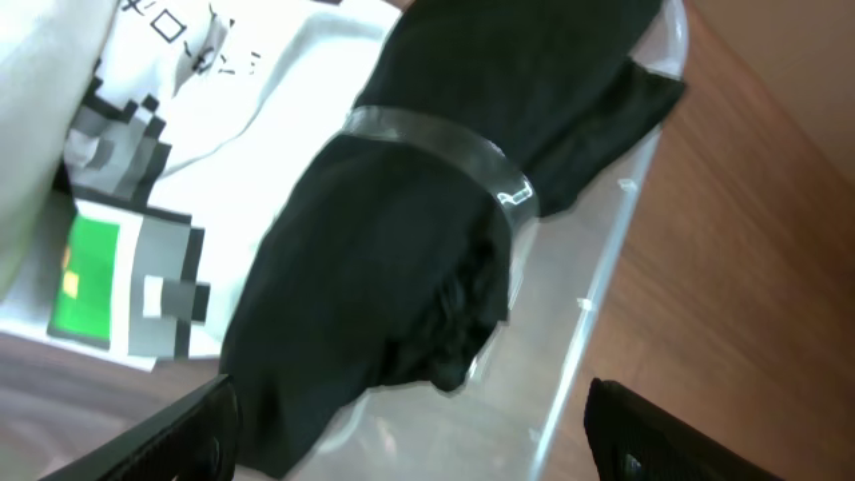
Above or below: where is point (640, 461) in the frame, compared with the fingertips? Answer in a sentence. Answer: Point (640, 461) appears below the fingertips in the frame.
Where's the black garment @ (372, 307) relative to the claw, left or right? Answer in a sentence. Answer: Relative to the gripper, the black garment @ (372, 307) is on the left.
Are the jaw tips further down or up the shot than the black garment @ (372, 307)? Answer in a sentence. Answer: The jaw tips are further down in the shot.
